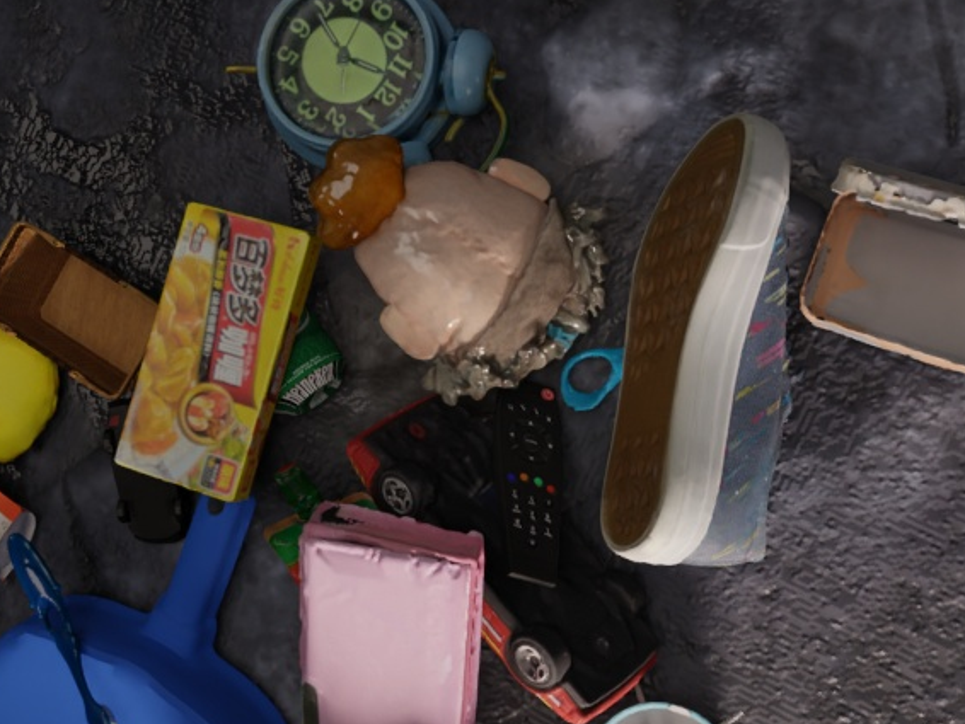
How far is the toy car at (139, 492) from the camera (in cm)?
92.1
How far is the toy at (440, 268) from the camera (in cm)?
82.9
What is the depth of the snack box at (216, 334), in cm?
85.8
